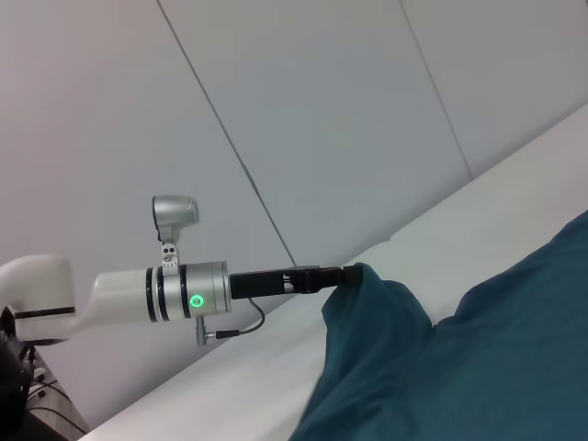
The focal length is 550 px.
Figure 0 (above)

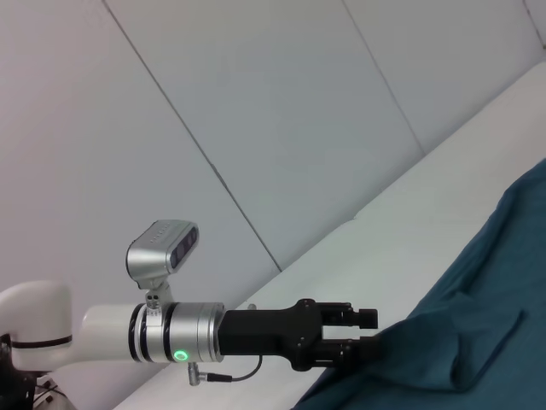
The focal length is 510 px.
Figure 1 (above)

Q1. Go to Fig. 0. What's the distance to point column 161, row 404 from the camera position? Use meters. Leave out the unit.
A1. 0.794

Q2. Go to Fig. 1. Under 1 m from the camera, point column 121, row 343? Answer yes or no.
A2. Yes

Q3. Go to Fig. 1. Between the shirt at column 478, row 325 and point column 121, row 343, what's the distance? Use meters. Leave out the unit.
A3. 0.327

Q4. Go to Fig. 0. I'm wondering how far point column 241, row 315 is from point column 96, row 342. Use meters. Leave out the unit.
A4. 0.223

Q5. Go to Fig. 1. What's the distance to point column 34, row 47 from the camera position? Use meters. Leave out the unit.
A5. 0.761

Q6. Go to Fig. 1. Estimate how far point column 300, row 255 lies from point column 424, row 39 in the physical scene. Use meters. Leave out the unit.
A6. 0.486

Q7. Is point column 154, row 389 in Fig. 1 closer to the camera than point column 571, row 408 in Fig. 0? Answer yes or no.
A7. No

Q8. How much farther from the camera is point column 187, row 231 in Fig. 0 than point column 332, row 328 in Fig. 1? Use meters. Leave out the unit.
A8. 0.238

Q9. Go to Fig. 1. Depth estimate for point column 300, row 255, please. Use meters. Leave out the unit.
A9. 0.955

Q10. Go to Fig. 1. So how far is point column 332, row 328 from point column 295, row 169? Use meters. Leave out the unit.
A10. 0.378

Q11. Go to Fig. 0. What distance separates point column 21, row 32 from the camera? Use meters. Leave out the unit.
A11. 0.748

